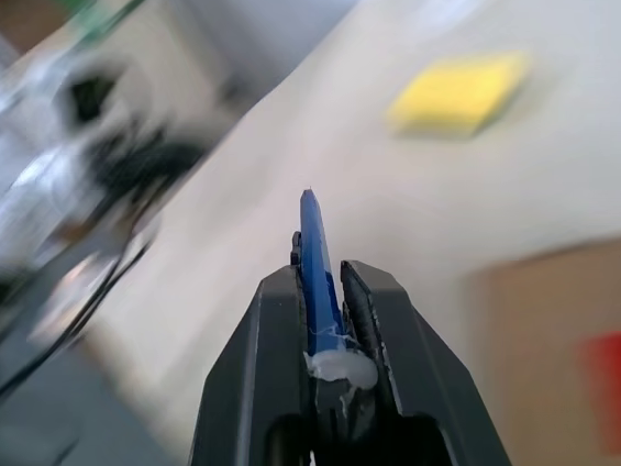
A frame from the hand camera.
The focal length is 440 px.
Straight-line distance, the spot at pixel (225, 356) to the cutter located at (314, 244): 40 millimetres.
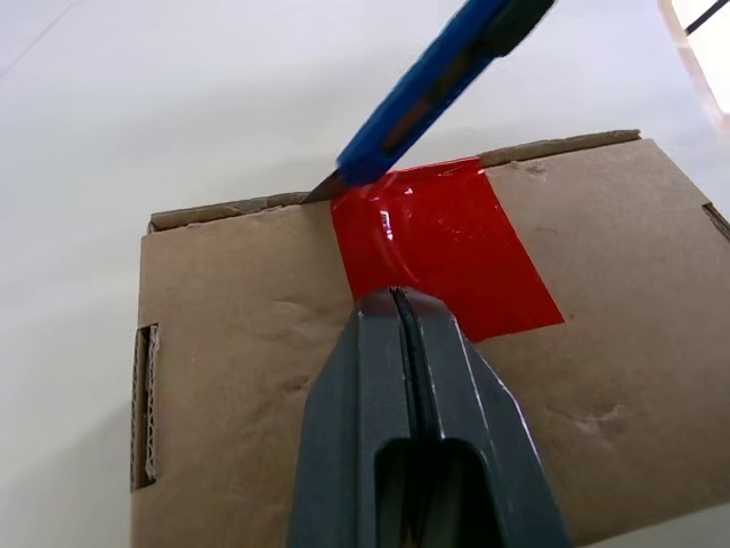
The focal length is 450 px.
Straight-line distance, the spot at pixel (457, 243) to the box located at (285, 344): 49 millimetres.
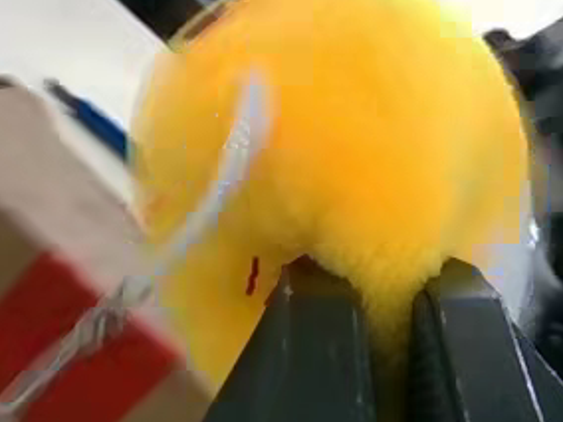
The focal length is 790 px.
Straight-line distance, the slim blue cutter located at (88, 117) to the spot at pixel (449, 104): 327 millimetres.
